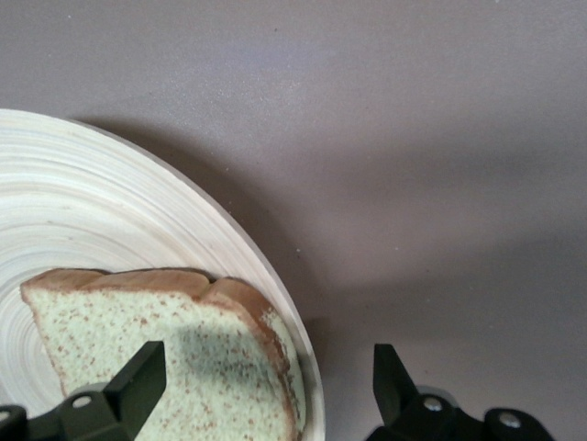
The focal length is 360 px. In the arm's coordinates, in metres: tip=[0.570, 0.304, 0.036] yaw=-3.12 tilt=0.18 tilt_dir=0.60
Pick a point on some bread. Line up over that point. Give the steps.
Bread: at (235, 388)
Spot straight below the gripper: (272, 351)
Error right in the image ≈ -0.017 m
Error up in the image ≈ -0.019 m
Image right, in the arm's axes = (cos(yaw), sin(yaw)) = (cos(-3.12), sin(-3.12)) = (-1.000, -0.022)
Image up, in the arm's axes = (-sin(yaw), cos(yaw)) = (0.022, -1.000)
Move = error right × image right + error up × image up = -0.017 × (-1.000, -0.022) + (-0.019) × (0.022, -1.000) = (0.017, 0.019) m
New position = tip + move = (0.570, 0.304) + (0.017, 0.019) = (0.587, 0.323) m
Distance to move = √(0.017² + 0.019²) = 0.025 m
Already lined up (within 0.02 m)? 0.025 ≥ 0.02, so no
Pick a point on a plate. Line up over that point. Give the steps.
Plate: at (90, 201)
Spot straight below the gripper: (272, 351)
Error right in the image ≈ -0.090 m
Error up in the image ≈ 0.068 m
Image right, in the arm's axes = (cos(yaw), sin(yaw)) = (cos(-3.12), sin(-3.12)) = (-1.000, -0.022)
Image up, in the arm's axes = (-sin(yaw), cos(yaw)) = (0.022, -1.000)
Move = error right × image right + error up × image up = -0.090 × (-1.000, -0.022) + 0.068 × (0.022, -1.000) = (0.091, -0.066) m
New position = tip + move = (0.570, 0.304) + (0.091, -0.066) = (0.661, 0.238) m
Distance to move = √(0.091² + (-0.066)²) = 0.112 m
Already lined up (within 0.02 m)? 0.112 ≥ 0.02, so no
